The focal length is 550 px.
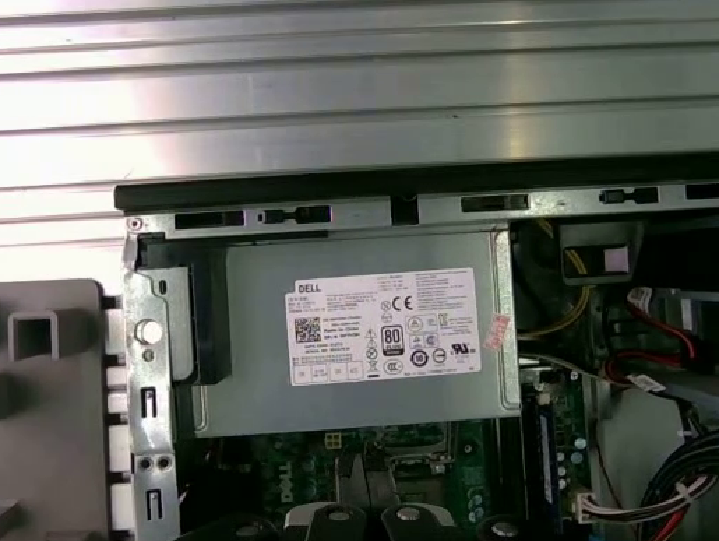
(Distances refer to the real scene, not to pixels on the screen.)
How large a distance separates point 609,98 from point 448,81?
117mm

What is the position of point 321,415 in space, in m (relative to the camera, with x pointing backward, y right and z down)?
(-0.224, -0.015, 0.059)

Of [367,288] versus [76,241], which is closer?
[367,288]

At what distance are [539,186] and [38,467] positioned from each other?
0.36 m

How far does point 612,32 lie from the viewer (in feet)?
1.32

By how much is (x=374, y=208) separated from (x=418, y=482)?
22.5cm

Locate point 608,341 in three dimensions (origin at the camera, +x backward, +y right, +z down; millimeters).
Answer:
(-379, 167, 48)

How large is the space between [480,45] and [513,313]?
0.24 metres

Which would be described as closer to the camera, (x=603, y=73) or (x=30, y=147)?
(x=30, y=147)

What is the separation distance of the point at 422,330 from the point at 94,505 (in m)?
0.28

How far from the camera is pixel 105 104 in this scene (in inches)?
14.69

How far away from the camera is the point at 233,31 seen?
0.38m

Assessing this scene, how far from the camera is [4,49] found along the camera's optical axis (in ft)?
1.21

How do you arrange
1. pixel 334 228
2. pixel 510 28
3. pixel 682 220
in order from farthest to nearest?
pixel 510 28 → pixel 682 220 → pixel 334 228

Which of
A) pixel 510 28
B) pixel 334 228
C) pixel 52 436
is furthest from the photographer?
pixel 510 28

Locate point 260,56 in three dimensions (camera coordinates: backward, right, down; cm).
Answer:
(-38.2, -7.0, -15.1)

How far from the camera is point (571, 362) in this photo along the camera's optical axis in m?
0.37

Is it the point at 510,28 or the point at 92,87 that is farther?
the point at 510,28

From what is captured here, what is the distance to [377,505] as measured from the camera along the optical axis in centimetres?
13.0

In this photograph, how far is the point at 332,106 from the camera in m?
0.39

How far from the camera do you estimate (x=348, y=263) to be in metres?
0.22

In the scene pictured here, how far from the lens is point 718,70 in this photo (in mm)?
408

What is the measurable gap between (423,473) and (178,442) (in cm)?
20.6
